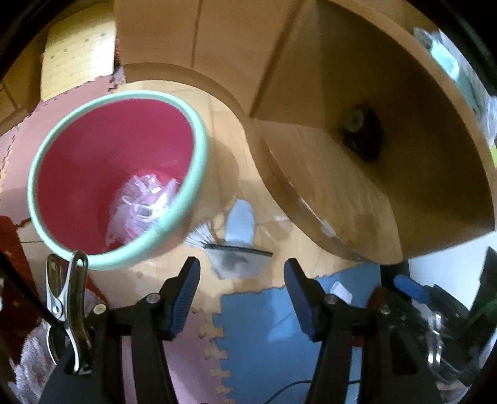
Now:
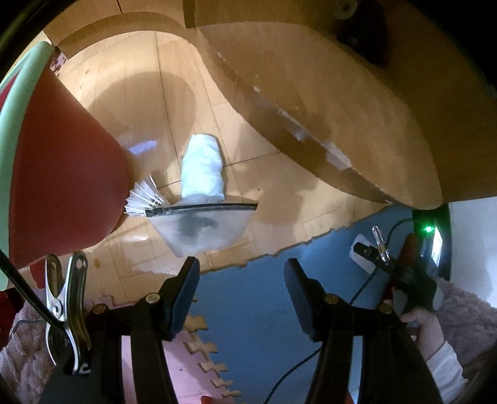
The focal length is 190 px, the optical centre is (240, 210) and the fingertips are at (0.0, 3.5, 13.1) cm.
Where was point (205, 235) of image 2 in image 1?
[240, 267]
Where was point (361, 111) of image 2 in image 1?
[347, 198]
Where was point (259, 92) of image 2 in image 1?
[291, 186]
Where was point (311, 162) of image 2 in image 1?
[311, 231]
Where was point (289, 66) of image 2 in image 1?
[308, 167]
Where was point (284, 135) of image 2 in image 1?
[298, 211]
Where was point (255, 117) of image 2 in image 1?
[280, 195]
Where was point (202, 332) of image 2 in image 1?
[220, 340]
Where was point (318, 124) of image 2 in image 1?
[319, 207]
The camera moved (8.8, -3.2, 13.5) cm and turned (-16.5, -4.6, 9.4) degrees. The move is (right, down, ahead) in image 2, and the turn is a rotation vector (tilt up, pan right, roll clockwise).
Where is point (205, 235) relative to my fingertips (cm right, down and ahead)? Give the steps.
Same point in image 1: (240, 267)
Lens distortion: small
Corrected for the turn = (240, 267) rotated by (16.5, 4.6, -9.4) degrees = (260, 209)
Parallax in x = 260 - 205 = 55 px
Pixels from centre = 260 - 240 = 20 px
Depth = (focal length * move right - pixels from centre * move ahead) / parallax = (190 * 8.8 - 20 * 13.5) / 55 = (1672 - 270) / 55 = 1402 / 55 = 25.5 cm
Right of the camera = (x - centre x) * depth / focal length = (205 - 240) * 25.5 / 190 = -4.7 cm
Down from the camera = (y - centre y) * depth / focal length = (235 - 210) * 25.5 / 190 = 3.4 cm
Offset = (right, down, depth) - fingertips = (-4.7, 3.4, 25.5) - (0.0, 3.5, 13.1) = (-4.7, -0.1, 12.4) cm
Between the fingers? no
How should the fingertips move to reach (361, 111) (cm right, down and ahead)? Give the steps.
Same point in image 1: (347, 198)
Lens distortion: too large to triangulate
Depth: about 19.3 cm
Right of the camera: about 16.6 cm
Down from the camera: about -13.7 cm
Offset = (right, down, depth) - fingertips = (16.6, -13.7, 19.3) - (0.0, 3.5, 13.1) = (16.6, -17.2, 6.2) cm
Between the fingers? no
